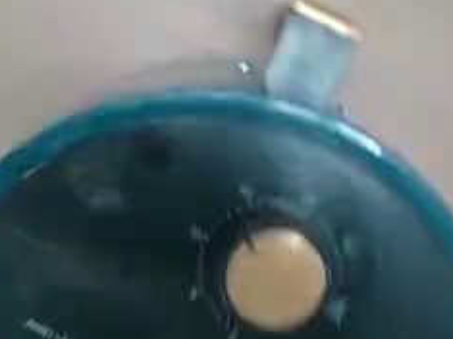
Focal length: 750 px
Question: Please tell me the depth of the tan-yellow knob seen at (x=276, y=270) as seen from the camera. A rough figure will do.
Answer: Roughly 23 centimetres from the viewpoint.

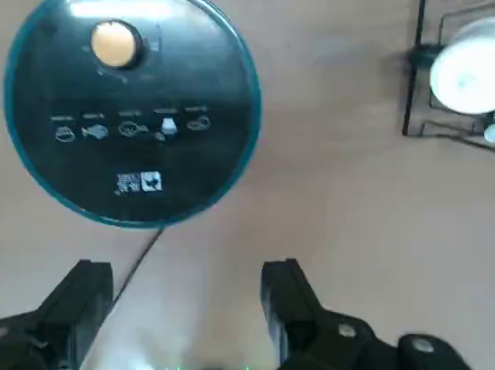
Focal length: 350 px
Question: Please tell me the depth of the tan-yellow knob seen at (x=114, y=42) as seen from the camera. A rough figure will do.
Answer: Roughly 25 centimetres from the viewpoint.

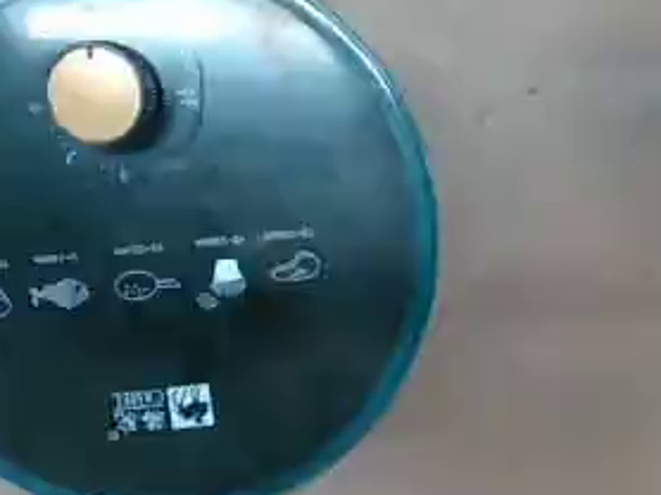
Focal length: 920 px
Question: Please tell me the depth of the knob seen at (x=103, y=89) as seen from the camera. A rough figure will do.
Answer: Roughly 30 centimetres from the viewpoint.

